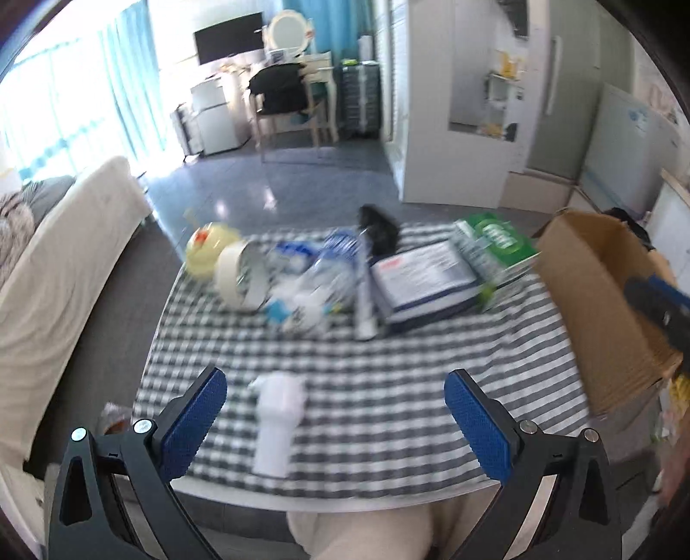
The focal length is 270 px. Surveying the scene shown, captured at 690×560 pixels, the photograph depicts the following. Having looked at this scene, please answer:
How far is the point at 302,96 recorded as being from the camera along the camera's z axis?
138.1 cm

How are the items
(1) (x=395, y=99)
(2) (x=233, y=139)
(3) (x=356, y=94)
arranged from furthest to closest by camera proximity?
(2) (x=233, y=139) → (3) (x=356, y=94) → (1) (x=395, y=99)

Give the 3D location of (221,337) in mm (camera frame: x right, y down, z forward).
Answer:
(-142, 53, 307)

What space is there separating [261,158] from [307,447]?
85.02 inches

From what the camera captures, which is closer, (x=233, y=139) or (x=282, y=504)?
(x=282, y=504)

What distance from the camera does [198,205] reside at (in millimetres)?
1507

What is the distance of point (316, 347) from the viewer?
0.286 meters

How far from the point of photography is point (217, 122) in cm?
188.3

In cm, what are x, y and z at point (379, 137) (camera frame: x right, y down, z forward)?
(38.4, -138.0, 199.8)

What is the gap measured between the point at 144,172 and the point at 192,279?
10.303 feet

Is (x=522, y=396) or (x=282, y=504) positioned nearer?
(x=282, y=504)

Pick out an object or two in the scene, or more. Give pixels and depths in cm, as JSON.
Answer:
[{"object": "white bottle", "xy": [277, 424], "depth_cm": 21.7}, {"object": "checked tablecloth", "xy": [388, 388], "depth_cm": 24.9}]

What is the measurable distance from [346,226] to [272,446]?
42.09 inches

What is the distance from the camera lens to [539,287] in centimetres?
28.7

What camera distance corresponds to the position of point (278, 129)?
228.7cm

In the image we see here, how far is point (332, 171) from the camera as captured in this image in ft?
5.272

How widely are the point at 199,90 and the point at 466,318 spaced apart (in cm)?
264.6

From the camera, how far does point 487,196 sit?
1234mm
